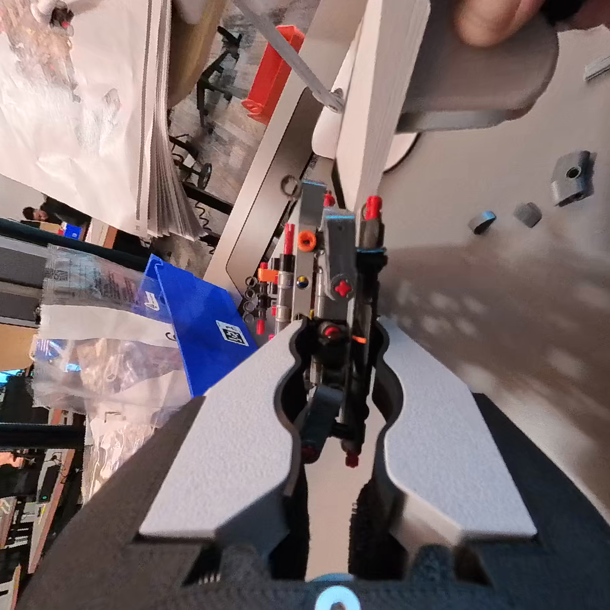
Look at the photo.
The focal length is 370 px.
**Question:** Which is the far one, the spot at pixel [62, 121] or the spot at pixel [237, 145]?
(A) the spot at pixel [62, 121]
(B) the spot at pixel [237, 145]
**Answer:** B

**Question:** what is distance of the spot at pixel [277, 422] to the camera
(A) 17.9 centimeters
(B) 38.6 centimeters
(C) 8.3 centimeters
**Answer:** C

**Question:** Need depth of the spot at pixel [243, 37] from the camera.
(A) 359.0 centimeters
(B) 537.8 centimeters
(C) 239.6 centimeters
**Answer:** A

